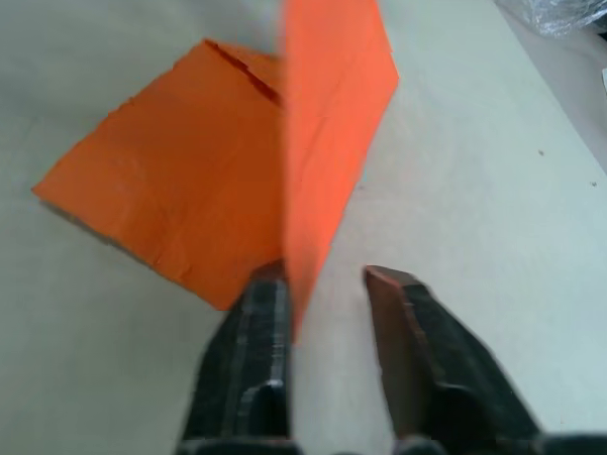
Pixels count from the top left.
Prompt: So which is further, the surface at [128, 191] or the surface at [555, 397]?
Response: surface at [555, 397]

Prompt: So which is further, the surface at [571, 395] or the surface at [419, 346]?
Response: surface at [571, 395]

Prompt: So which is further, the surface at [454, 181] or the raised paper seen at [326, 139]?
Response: surface at [454, 181]

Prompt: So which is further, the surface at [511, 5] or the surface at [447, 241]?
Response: surface at [511, 5]

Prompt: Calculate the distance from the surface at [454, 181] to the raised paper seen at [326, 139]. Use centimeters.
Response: 7.4

